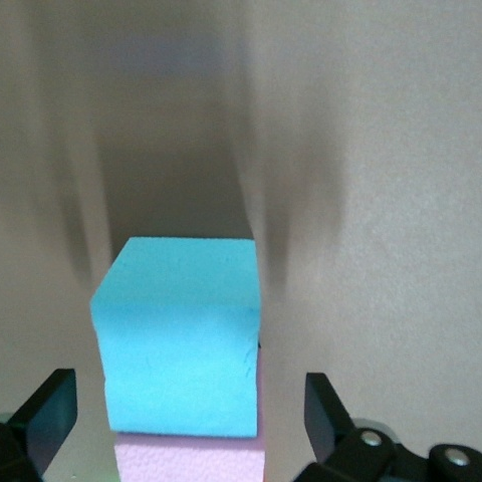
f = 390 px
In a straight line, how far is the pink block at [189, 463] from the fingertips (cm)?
2.7
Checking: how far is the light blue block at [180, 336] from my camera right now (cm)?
13.4
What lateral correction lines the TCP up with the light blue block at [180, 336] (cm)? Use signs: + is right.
-0.2
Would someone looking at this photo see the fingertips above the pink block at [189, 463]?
yes
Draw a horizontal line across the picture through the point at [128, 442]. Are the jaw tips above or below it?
above
